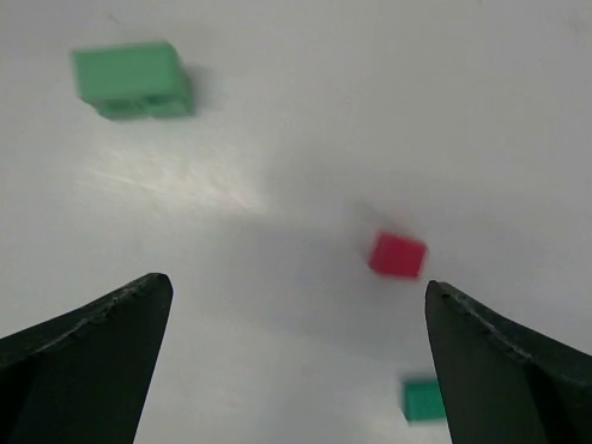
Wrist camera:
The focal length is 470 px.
Work out whether the spot at pixel [412, 74] or the spot at pixel [549, 442] is the more distant one.
Answer:
The spot at pixel [412, 74] is the more distant one.
Where along the depth axis is the spot at pixel [285, 311], counting from the camera?
Answer:
It's 0.361m away.
depth of the spot at pixel [554, 52]
Answer:
0.361m or so.
Say the depth of the spot at pixel [188, 341].
Answer:
0.360m or so.
what depth is the spot at pixel [356, 306] at
Answer:
About 0.363m.
Estimate depth: the spot at pixel [500, 300].
Answer:
It's about 0.368m away.
